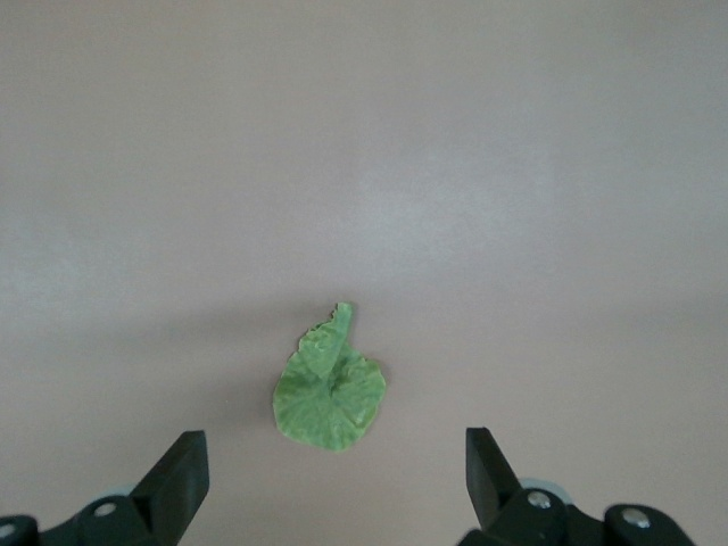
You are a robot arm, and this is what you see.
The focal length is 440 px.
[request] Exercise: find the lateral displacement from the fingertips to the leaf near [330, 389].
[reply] left 2.4 centimeters
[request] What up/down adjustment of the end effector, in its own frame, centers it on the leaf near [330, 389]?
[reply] down 9.1 centimeters
